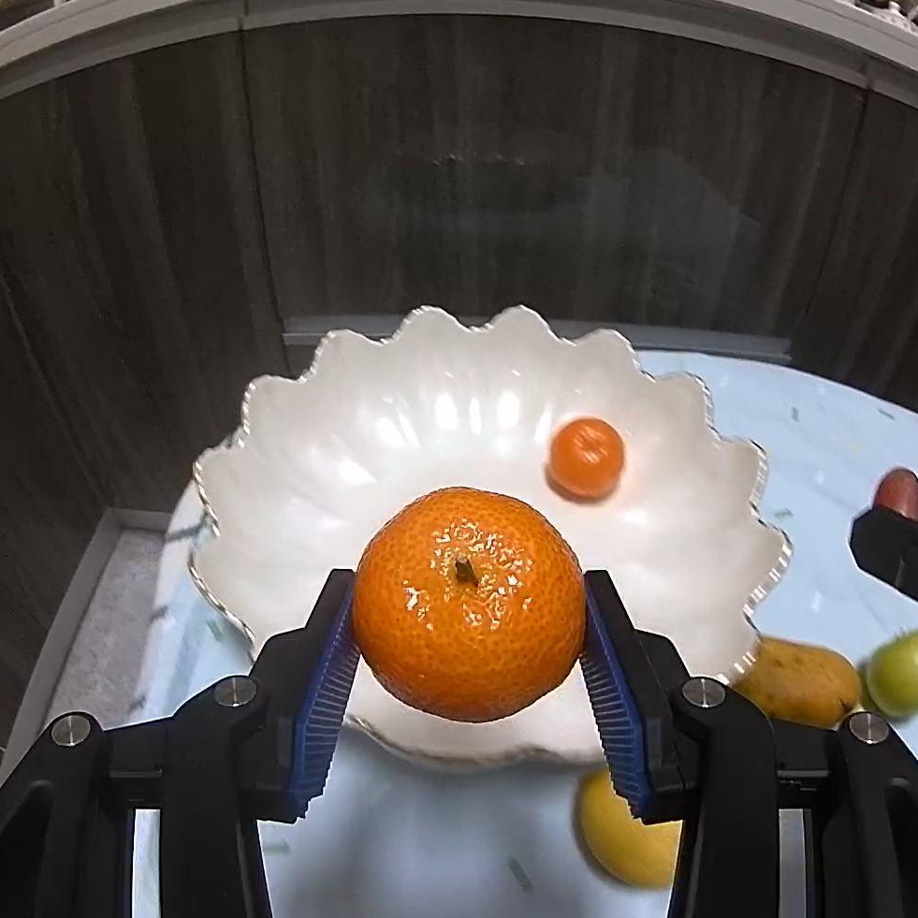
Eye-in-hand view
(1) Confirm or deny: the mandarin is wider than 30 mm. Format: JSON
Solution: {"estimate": true}
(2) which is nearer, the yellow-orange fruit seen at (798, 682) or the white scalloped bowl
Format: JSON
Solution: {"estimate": "yellow-orange fruit"}
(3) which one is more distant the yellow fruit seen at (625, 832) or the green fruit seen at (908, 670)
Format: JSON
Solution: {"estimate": "green fruit"}
